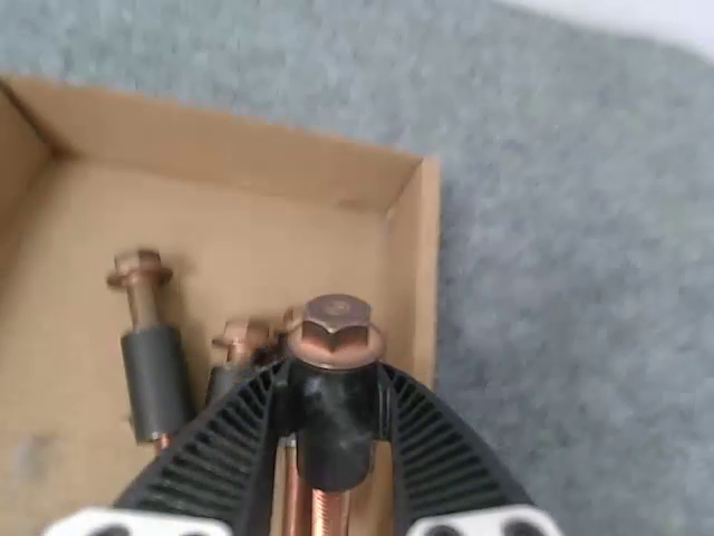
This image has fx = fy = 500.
How far is the spot at (649, 305) located from the hex-head bolt at (336, 329)? Reply in plain English.
The actual distance between the spot at (649, 305) and the hex-head bolt at (336, 329) is close to 0.149 metres.
Estimate the camera's range to the hex-head bolt at (336, 329). Reply in plain English.
The camera sees the hex-head bolt at (336, 329) at a depth of 0.107 metres.
Please tell me the depth of the spot at (227, 88) as seen from the camera. Reply in plain English.
The spot at (227, 88) has a depth from the camera of 0.210 metres.
Need depth of the spot at (665, 37) from the camera. Reply in plain English.
Relative to the camera, the spot at (665, 37) sits at a depth of 0.258 metres.
Camera-to-spot at (74, 147) range? Reply in plain English.
From the lens, the spot at (74, 147) is about 0.184 metres away.
How far into the scene is the spot at (649, 305), counting from the camera? Reply in plain English.
The spot at (649, 305) sits 0.199 metres from the camera.
I'm checking: the spot at (373, 111) further than 0.1 metres from the camera?
yes
